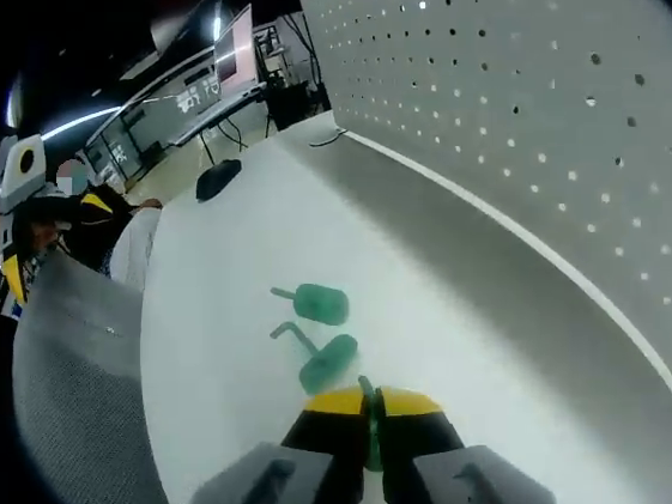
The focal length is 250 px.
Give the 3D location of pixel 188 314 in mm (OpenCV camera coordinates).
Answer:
(-151, 59, 220)

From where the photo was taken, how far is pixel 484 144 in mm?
157

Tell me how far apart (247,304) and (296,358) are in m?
0.072

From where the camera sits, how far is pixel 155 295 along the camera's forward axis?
264mm

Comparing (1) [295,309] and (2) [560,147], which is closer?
(2) [560,147]

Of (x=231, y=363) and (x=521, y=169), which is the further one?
(x=231, y=363)

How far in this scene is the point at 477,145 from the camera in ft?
0.538

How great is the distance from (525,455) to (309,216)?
0.269m

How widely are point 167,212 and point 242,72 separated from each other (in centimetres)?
42.5

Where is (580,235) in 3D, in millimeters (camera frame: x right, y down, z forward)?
(159, -15, 108)

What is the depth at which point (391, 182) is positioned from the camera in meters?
0.260

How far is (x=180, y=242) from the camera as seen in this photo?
0.325 metres

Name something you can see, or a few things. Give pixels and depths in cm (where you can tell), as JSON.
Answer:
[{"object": "white round table", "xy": [449, 321], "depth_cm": 14.5}, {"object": "small green plastic hook", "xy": [374, 436]}]

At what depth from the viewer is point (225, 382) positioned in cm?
16.1

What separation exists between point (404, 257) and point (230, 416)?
0.177 meters

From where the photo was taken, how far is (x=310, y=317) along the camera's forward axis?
0.583 feet

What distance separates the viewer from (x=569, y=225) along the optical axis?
115 mm

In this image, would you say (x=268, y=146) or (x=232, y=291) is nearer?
(x=232, y=291)
